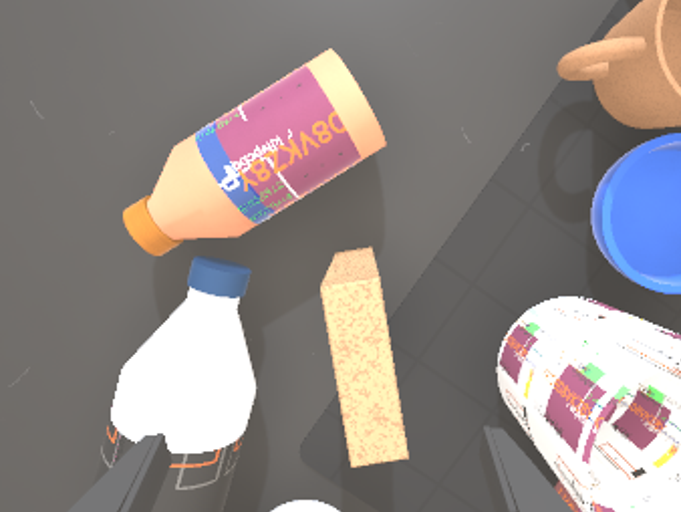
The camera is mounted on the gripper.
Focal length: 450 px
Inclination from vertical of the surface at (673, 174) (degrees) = 90
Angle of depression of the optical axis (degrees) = 83
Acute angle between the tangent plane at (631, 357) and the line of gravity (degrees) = 0
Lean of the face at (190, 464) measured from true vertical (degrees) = 60
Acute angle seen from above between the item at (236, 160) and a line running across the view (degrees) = 32
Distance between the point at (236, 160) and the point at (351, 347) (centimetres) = 10.7
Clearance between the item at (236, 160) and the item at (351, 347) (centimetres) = 3.7
